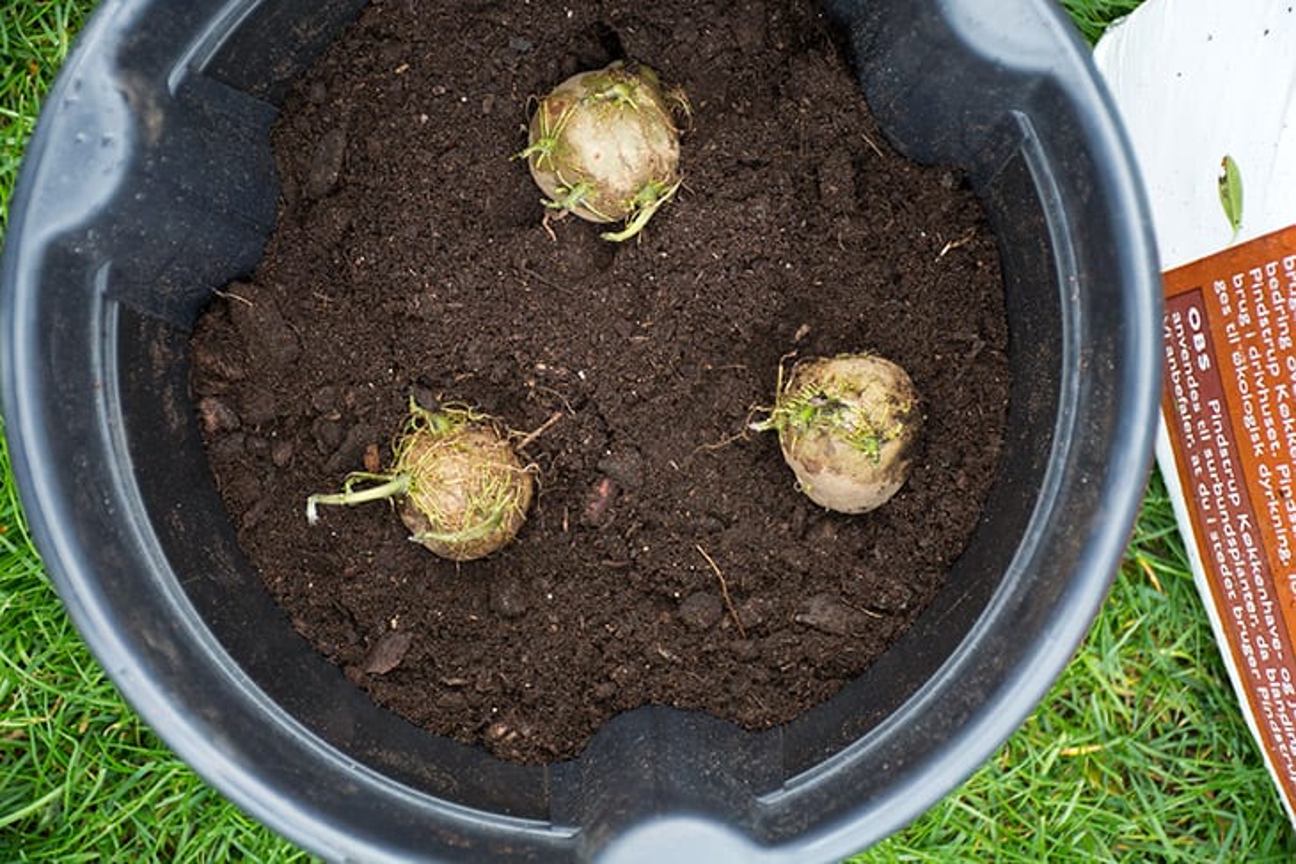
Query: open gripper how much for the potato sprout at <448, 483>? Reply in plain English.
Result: Around 0.050m, I'd say.
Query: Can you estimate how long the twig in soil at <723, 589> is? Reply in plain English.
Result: Estimated 0.036m.
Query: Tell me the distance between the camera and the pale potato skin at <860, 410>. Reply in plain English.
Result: Approximately 0.594m.
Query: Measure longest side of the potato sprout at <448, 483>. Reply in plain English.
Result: It measures roughly 0.073m.
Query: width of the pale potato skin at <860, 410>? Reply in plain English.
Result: The pale potato skin at <860, 410>: about 0.045m.
